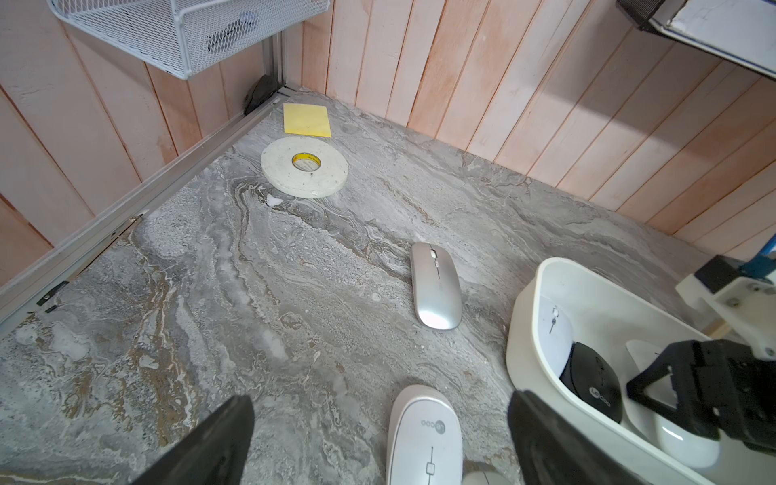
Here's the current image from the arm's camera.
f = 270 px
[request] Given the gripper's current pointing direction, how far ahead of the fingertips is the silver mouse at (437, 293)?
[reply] Estimated 18.1 centimetres.
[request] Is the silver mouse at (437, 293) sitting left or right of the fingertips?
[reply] My answer: right.
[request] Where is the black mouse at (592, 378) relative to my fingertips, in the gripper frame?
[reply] The TCP reaches the black mouse at (592, 378) after a tool-frame translation of 21.0 centimetres right, 14.2 centimetres down and 12.4 centimetres forward.
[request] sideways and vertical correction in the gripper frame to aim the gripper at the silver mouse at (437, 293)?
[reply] The gripper should go 6.2 centimetres right and 8.7 centimetres down.
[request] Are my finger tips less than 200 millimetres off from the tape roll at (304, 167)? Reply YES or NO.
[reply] NO
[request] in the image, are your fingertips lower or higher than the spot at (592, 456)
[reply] The fingertips are higher in the image.
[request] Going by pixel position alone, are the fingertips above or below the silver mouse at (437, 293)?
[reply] The fingertips appear below the silver mouse at (437, 293) in the shot.
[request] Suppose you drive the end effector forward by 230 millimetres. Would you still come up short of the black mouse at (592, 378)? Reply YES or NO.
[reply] NO
